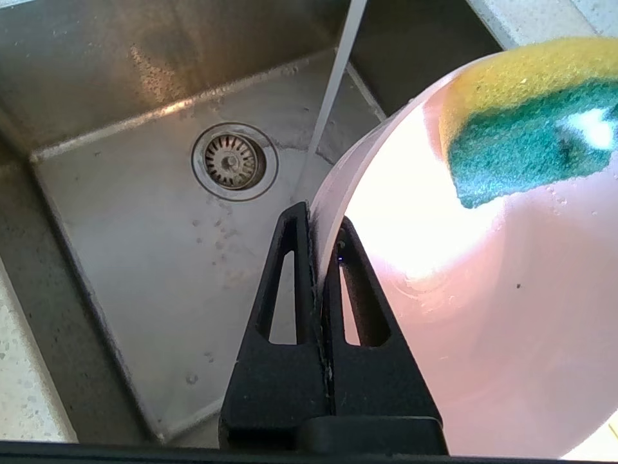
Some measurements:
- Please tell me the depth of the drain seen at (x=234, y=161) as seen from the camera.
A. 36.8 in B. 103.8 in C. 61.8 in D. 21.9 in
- D.
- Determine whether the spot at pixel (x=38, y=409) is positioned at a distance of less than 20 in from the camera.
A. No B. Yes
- B.
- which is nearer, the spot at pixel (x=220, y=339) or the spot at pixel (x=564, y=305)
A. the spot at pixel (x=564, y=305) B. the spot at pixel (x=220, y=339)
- A.
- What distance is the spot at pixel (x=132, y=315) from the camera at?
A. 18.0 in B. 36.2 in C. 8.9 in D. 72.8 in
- A.
